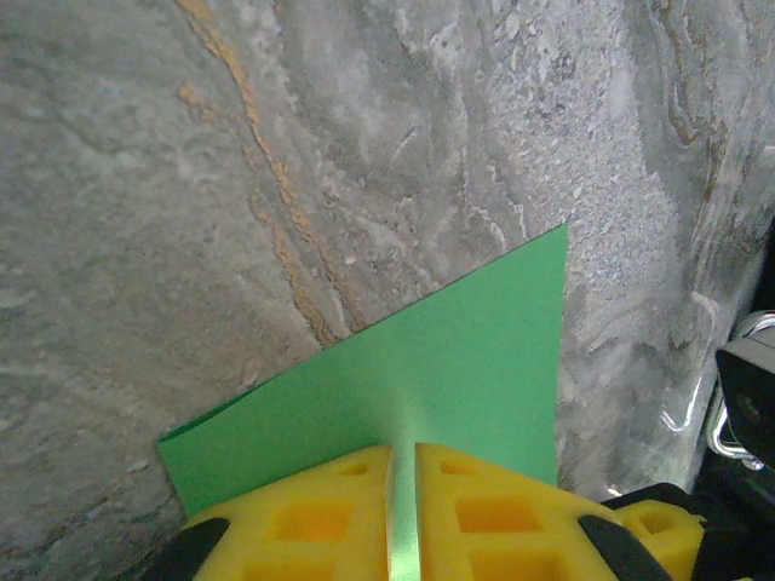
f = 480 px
What up/down adjustment of the end effector, in its own frame, centers it on the paper at (460, 363)? Measure in millimetres. Spell it out. -> up: fourteen millimetres
What's the left-right separation from the fingertips to the paper at (460, 363)? Measure in millimetres. Spell it out. -> right: thirteen millimetres
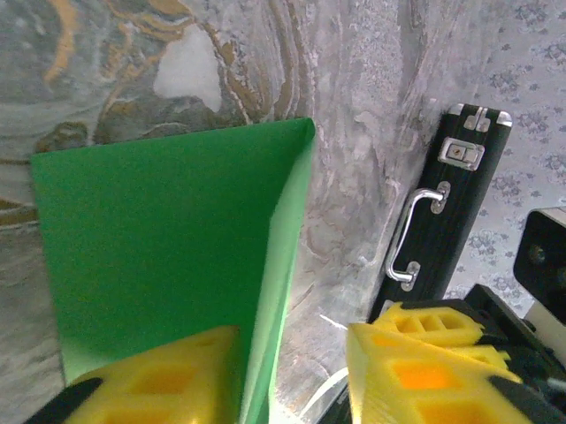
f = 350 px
What up/down adjustment of the end effector, in its own frame, centers it on the paper at (160, 248)? Measure in millimetres. Spell it out. -> up: twenty-five millimetres
What's the left-right separation from the fingertips to the paper at (160, 248)? Measure in millimetres. Spell it out. -> left: thirty-four millimetres
